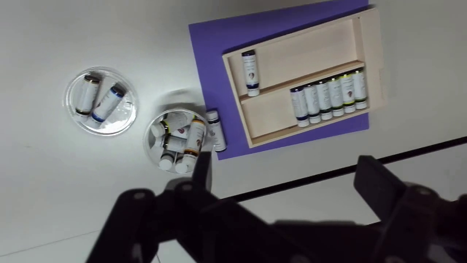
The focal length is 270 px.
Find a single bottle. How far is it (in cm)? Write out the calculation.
Pixel: (250, 69)
Endpoints: (248, 51), (254, 96)
Span in the image = sqrt((254 - 248)**2 + (96 - 51)**2) = 45 px
Real span ~ 8.0 cm
Depth = focal length * real span / span in the image = 270 * 8.0 / 45 = 48.0 cm
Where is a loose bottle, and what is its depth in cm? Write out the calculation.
Pixel: (217, 132)
Endpoints: (211, 110), (221, 151)
Span in the image = sqrt((221 - 211)**2 + (151 - 110)**2) = 42 px
Real span ~ 8.2 cm
Depth = focal length * real span / span in the image = 270 * 8.2 / 42 = 52.7 cm
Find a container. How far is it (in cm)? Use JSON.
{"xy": [152, 146], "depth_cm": 45.7}
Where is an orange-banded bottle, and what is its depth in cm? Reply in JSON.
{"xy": [194, 138], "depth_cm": 44.5}
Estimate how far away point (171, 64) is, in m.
0.472
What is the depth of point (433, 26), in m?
0.522
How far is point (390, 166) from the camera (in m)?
0.611
